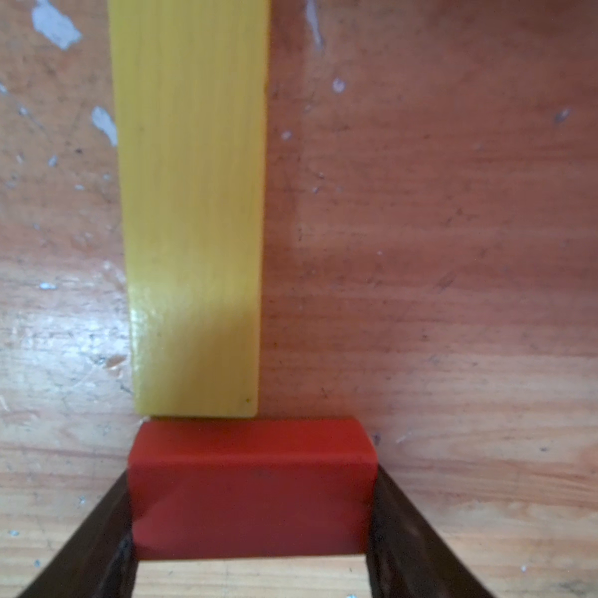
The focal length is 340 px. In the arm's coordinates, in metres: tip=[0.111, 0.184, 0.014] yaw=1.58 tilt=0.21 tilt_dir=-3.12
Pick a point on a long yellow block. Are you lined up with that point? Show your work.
Long yellow block: at (193, 207)
Spot straight below the gripper: (255, 483)
Gap right in the picture ~ -0.012 m
Gap up in the picture ~ 0.071 m
Picture right, in the arm's axes = (cos(yaw), sin(yaw)) = (cos(1.58), sin(1.58)) = (-0.009, 1.000)
Picture up, in the arm's axes = (-sin(yaw), cos(yaw)) = (-1.000, -0.009)
Move = gap right * picture right + gap up * picture up = -0.012 * (-0.009, 1.000) + 0.071 * (-1.000, -0.009) = (-0.071, -0.013) m
Target = tip + move = (0.111, 0.184) + (-0.071, -0.013) = (0.040, 0.171) m
Length of the move = sqrt((-0.071)**2 + (-0.013)**2) = 0.072 m
Lined up (within 0.02 m)? 0.072 >= 0.02, so no
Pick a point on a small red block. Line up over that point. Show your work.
Small red block: at (251, 465)
Spot straight below the gripper: (255, 483)
Gap right in the picture ~ -0.001 m
Gap up in the picture ~ 0.017 m
Picture right, in the arm's axes = (cos(yaw), sin(yaw)) = (cos(1.58), sin(1.58)) = (-0.009, 1.000)
Picture up, in the arm's axes = (-sin(yaw), cos(yaw)) = (-1.000, -0.009)
Move = gap right * picture right + gap up * picture up = -0.001 * (-0.009, 1.000) + 0.017 * (-1.000, -0.009) = (-0.017, -0.001) m
Target = tip + move = (0.111, 0.184) + (-0.017, -0.001) = (0.094, 0.183) m
Length of the move = sqrt((-0.017)**2 + (-0.001)**2) = 0.017 m
Already lined up (within 0.02 m)? 0.017 < 0.02, so yes
